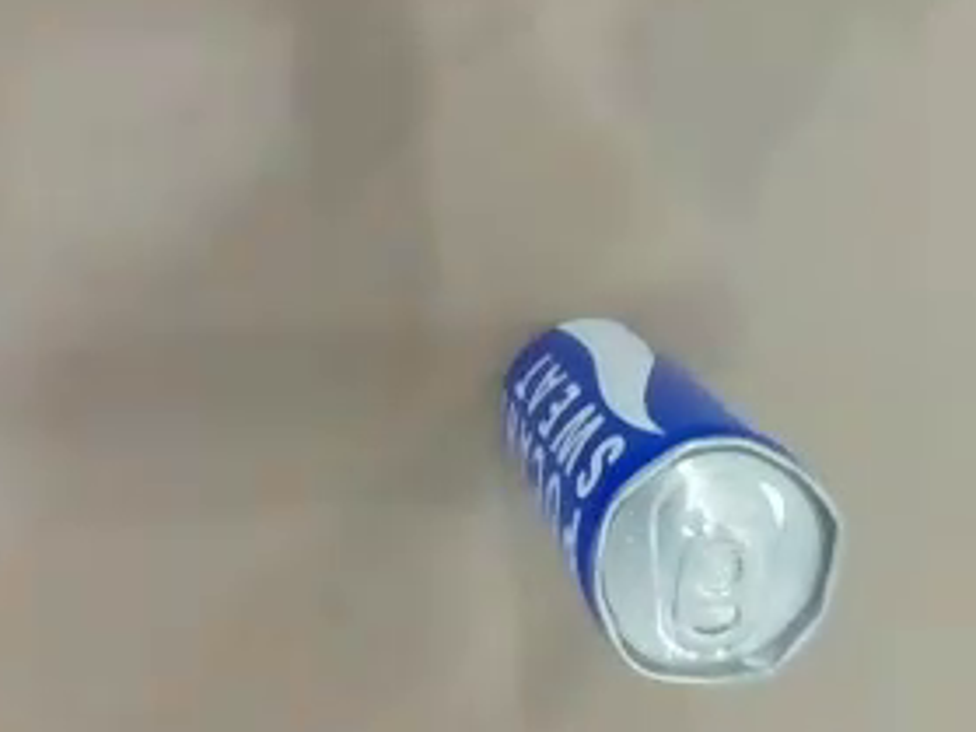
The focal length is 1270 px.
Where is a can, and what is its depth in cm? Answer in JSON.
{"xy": [697, 530], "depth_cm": 23.9}
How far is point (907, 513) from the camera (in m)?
0.398
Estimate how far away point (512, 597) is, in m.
0.377
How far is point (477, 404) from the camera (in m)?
0.358
